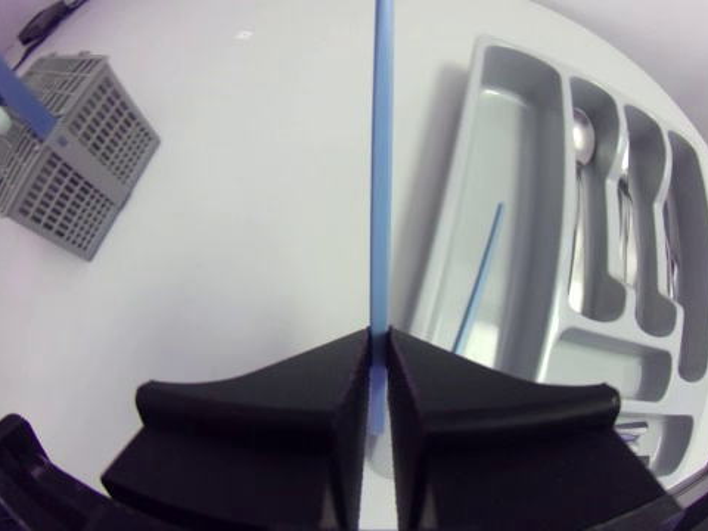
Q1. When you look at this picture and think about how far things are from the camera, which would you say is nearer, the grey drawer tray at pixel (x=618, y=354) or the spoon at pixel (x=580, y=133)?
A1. the grey drawer tray

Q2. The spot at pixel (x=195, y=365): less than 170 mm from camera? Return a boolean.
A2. false

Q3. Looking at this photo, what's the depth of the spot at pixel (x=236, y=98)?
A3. 294 mm

